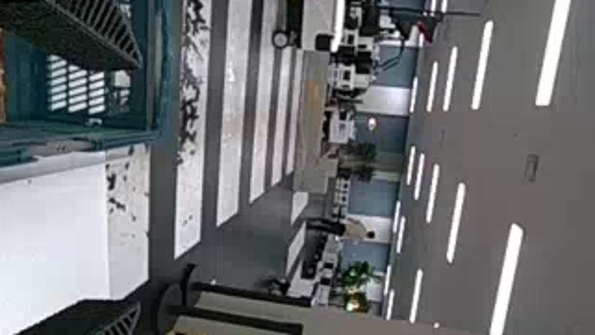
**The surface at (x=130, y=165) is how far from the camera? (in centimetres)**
199 cm

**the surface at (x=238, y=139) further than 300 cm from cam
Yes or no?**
Yes

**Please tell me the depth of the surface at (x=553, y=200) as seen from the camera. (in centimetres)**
330 cm

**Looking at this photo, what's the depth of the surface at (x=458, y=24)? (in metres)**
8.20 m

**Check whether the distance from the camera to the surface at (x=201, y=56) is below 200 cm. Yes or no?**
No

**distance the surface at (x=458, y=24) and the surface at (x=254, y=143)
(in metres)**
6.06 m

